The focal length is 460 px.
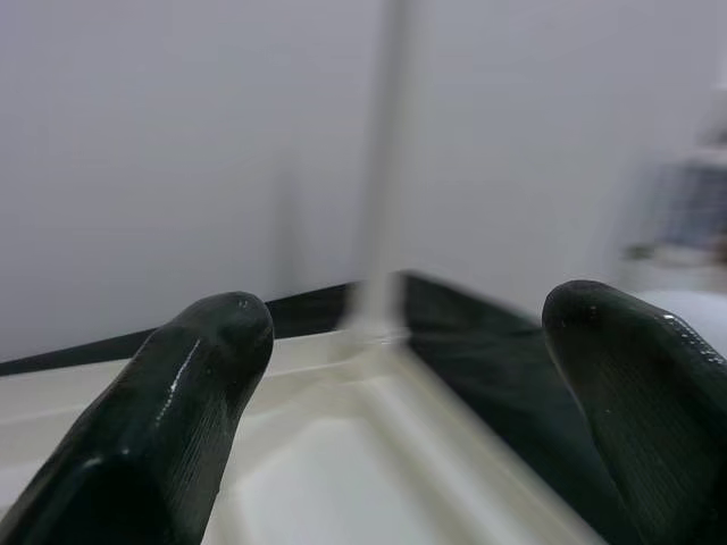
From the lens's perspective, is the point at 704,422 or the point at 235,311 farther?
the point at 235,311

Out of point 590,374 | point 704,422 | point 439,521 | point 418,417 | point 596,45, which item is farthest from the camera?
point 596,45

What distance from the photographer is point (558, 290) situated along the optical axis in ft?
0.317

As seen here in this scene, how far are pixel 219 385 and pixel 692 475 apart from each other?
0.069 metres

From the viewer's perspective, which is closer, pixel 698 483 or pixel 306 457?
pixel 698 483

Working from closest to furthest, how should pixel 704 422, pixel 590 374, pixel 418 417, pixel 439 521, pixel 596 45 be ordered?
1. pixel 704 422
2. pixel 590 374
3. pixel 439 521
4. pixel 418 417
5. pixel 596 45

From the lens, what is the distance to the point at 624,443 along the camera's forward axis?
0.245ft

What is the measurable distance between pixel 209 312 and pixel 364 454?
27.9 cm

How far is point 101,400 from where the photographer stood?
6.0 centimetres

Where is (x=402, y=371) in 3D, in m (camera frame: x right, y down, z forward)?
(0.032, 0.094, 0.433)

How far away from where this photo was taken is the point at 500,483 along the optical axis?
30.9 centimetres

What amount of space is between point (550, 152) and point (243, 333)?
34.72 inches

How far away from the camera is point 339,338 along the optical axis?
0.413 meters

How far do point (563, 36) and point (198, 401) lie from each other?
917 mm

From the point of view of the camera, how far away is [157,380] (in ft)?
0.204

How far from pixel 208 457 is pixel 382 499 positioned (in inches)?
10.13

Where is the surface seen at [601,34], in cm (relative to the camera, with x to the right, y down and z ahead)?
(42.2, -43.0, 82.9)

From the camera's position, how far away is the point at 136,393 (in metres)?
0.060

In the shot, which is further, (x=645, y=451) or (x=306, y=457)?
(x=306, y=457)

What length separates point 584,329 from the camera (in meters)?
0.087

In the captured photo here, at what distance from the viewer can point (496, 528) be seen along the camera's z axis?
10.75 inches

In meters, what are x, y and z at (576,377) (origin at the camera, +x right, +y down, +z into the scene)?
(0.040, 0.021, 0.089)

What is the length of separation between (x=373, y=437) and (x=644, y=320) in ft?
0.975
